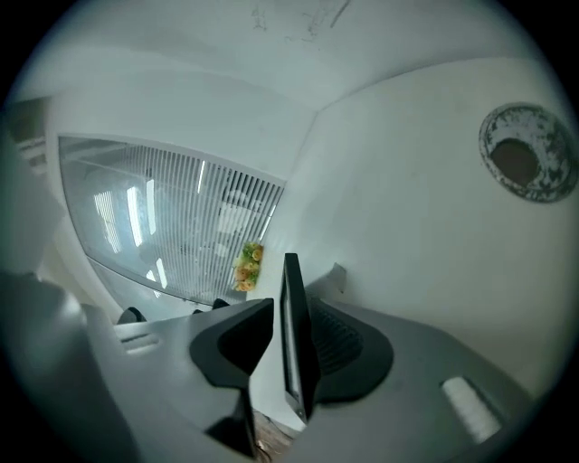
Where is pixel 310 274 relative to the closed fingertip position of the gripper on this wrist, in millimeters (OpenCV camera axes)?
(38, 12, 91)

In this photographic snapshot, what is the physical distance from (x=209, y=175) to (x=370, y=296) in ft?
2.102

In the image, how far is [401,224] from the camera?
94 mm

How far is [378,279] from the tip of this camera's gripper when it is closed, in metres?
0.082

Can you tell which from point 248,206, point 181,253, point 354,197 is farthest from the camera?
point 181,253

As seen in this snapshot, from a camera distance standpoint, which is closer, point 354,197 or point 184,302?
point 354,197

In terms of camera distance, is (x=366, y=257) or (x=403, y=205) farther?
(x=366, y=257)

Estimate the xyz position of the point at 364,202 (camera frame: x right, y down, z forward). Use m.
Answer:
(0.082, -0.032, 0.139)

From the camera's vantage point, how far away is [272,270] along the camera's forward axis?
0.373 m

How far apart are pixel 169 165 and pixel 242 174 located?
1.114 feet

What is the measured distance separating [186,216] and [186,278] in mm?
516

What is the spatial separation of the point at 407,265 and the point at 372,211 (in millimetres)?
64

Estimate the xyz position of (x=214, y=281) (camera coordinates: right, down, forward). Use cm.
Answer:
(-52.3, 35.2, 84.9)

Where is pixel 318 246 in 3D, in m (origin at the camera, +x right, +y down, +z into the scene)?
(0.043, 0.023, 0.200)

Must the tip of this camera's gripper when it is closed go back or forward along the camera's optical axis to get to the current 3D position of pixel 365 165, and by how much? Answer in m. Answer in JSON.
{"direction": "forward", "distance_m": 0.042}

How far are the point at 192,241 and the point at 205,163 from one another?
1.416 feet

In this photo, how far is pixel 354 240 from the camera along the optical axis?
0.138 m

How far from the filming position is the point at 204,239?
661mm

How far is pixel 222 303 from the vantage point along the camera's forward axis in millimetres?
880

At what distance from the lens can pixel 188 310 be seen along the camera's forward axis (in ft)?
3.486

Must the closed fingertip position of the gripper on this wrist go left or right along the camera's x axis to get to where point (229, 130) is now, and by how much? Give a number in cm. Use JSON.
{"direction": "left", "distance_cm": 21.9}

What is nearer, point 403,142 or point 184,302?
point 403,142

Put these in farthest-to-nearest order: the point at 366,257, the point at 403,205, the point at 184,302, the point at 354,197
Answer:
the point at 184,302 → the point at 354,197 → the point at 366,257 → the point at 403,205

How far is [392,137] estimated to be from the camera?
0.116 m

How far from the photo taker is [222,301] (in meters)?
0.896

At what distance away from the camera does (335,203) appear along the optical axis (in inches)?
7.53

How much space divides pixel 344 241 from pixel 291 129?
1.617 ft
